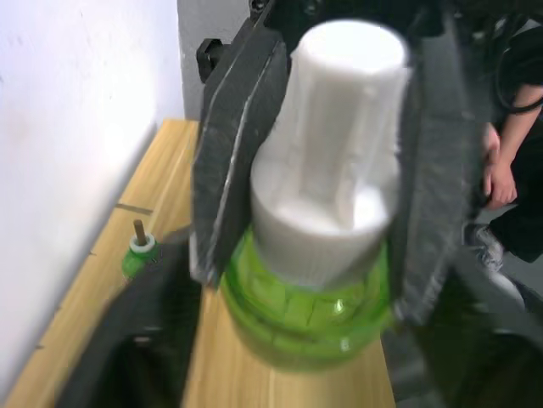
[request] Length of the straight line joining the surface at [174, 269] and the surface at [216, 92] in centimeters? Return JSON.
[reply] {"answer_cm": 3.6}
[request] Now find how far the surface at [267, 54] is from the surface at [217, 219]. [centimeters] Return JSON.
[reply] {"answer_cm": 3.8}
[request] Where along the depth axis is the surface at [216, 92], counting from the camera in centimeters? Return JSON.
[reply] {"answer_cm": 6.7}
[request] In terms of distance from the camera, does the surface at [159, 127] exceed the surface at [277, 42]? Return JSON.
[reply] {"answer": true}
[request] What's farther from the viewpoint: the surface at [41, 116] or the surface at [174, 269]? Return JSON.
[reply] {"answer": "surface at [41, 116]"}
